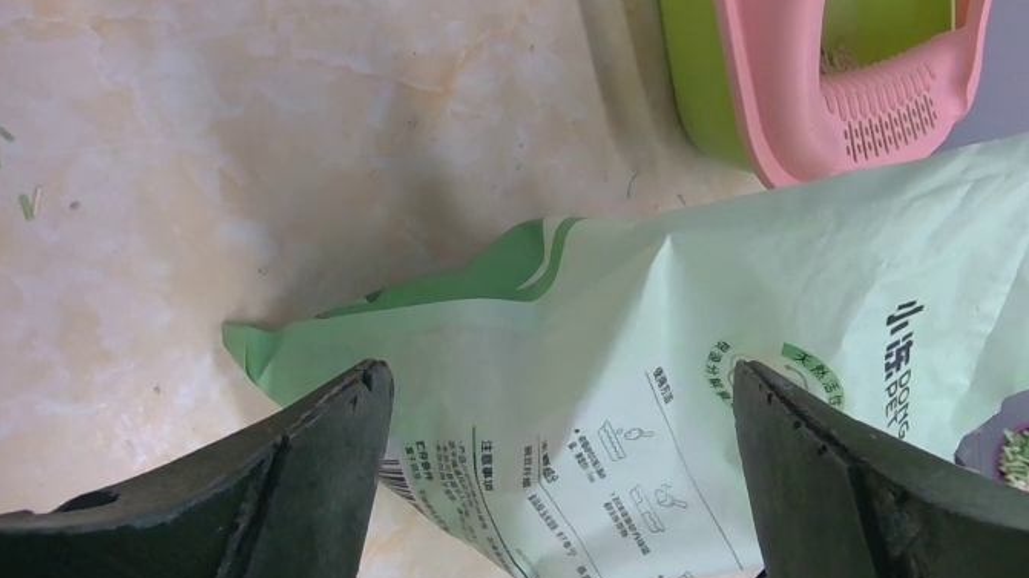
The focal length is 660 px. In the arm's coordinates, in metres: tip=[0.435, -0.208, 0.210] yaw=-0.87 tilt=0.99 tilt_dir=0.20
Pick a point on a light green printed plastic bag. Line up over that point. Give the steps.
Light green printed plastic bag: at (917, 281)
Where the gripper would land: (342, 327)
Error right in the picture ≈ 0.114 m
Error up in the picture ≈ 0.022 m
Picture right, in the arm's axes = (cos(yaw), sin(yaw)) = (cos(-0.87), sin(-0.87)) = (0.645, -0.764)
Picture up, in the arm's axes = (-sin(yaw), cos(yaw)) = (0.764, 0.645)
Move = error right · picture right + error up · picture up = 0.114 · (0.645, -0.764) + 0.022 · (0.764, 0.645) = (0.090, -0.073) m
New position = tip + move = (0.435, -0.208) + (0.090, -0.073) = (0.525, -0.281) m
Distance to move = √(0.090² + (-0.073)²) = 0.116 m
Lined up before the move (within 0.02 m)? 0.116 ≥ 0.02, so no
